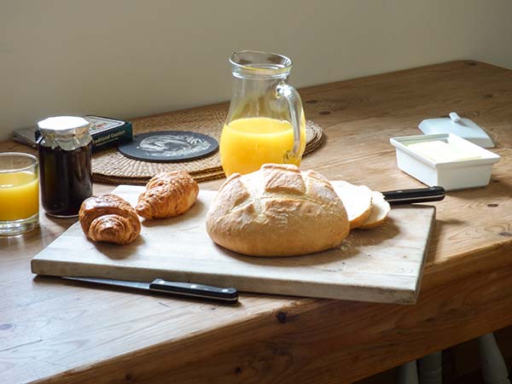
Query: In this picture, how far from the camera is the round bread loaf @ <276, 213>?
Result: 1.52 meters
Query: What's the glass jar of dark jam @ <65, 165>'s width?
Result: 0.07 meters
Query: Wider than 0.17 meters? I mean the glass pitcher @ <262, 114>.
Result: Nope
